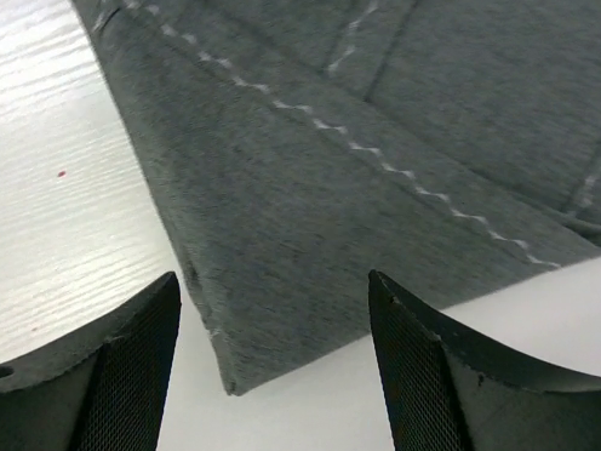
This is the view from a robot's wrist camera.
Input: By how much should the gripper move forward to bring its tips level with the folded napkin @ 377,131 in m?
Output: Looks like 0.108 m.
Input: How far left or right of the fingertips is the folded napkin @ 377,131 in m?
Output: Something like 0.053 m right.
